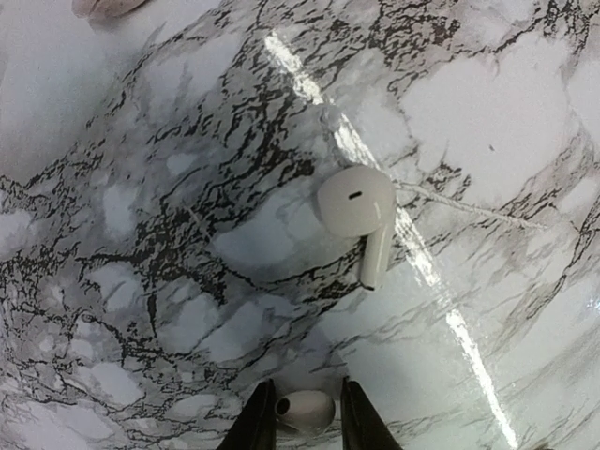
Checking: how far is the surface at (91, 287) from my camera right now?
8.3 centimeters.
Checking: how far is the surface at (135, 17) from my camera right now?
6.2 centimeters.
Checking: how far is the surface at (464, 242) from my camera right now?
8.0 centimeters.
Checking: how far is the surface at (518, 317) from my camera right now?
8.9 centimeters.
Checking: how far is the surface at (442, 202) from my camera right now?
7.7 centimeters.
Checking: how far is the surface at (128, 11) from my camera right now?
6.1 centimeters.
